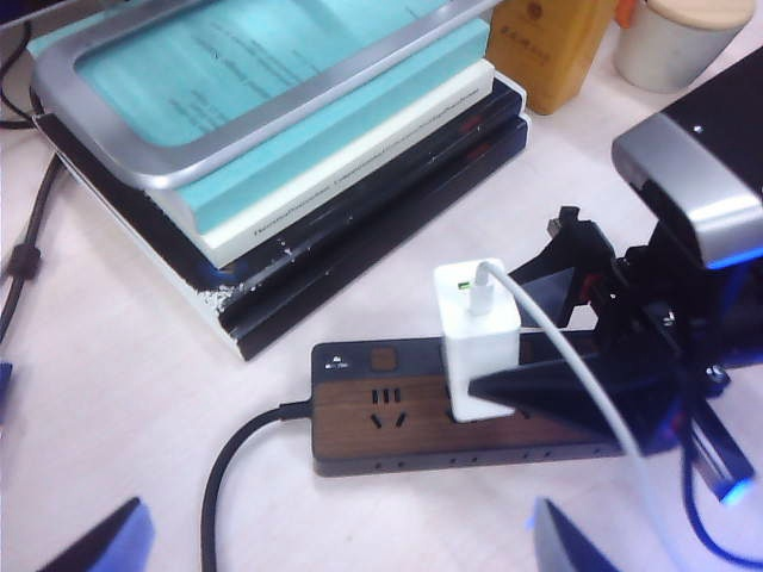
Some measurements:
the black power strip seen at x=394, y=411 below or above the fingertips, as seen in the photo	above
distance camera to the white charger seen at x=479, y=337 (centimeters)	23
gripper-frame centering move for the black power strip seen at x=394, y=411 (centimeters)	1 to the right, then 13 down
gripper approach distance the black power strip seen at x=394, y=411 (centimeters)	17
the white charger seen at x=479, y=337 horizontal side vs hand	right
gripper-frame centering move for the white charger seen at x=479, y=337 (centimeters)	5 to the right, then 5 down
